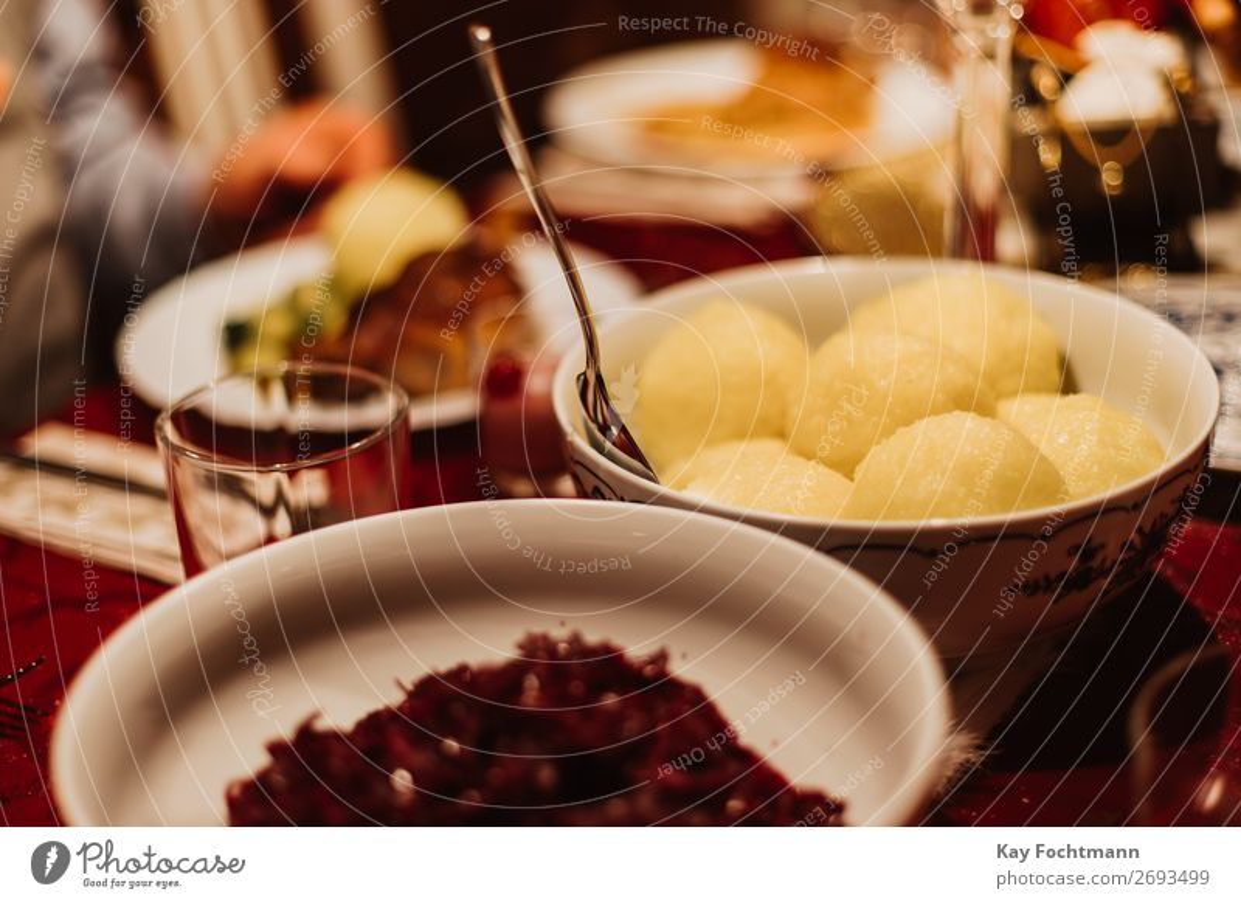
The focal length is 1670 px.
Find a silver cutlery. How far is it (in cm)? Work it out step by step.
Pixel: (548, 219)
Edge pixels: (477, 24), (635, 473)
Span in pixels = √((635 − 477)² + (473 − 24)²) = 476 px
Actual span ≈ 14.6 cm
Depth = focal length × actual span ÷ span in pixels = 1670 × 14.6 ÷ 476 = 51.2 cm
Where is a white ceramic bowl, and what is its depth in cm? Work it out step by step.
Pixel: (480, 607)
Edge pixels: (76, 681), (920, 632)
Span in pixels = √((920 − 76)² + (681 − 632)²) = 845 px
Actual span ≈ 23.4 cm
Depth = focal length × actual span ÷ span in pixels = 1670 × 23.4 ÷ 845 = 46.2 cm
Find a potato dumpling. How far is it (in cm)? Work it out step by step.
Pixel: (953, 472)
Edge pixels: (853, 478), (1054, 464)
Span in pixels = √((1054 − 853)² + (478 − 464)²) = 201 px
Actual span ≈ 5.6 cm
Depth = focal length × actual span ÷ span in pixels = 1670 × 5.6 ÷ 201 = 46.5 cm
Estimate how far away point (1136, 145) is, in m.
0.729
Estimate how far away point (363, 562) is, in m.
0.480
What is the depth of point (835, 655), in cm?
44.6
